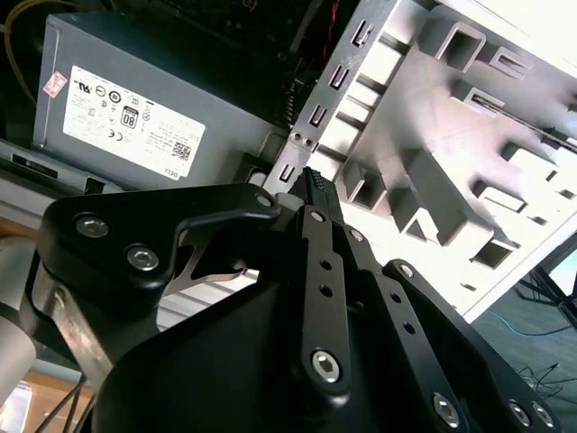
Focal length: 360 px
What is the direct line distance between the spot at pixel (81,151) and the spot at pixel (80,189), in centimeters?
2.4
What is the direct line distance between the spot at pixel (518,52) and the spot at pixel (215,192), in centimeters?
33.7
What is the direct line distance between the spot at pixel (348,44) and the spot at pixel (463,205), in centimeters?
16.5
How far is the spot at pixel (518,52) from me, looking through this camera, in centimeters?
31.6
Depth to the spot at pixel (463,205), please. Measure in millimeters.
271
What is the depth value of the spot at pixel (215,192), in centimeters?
10.9
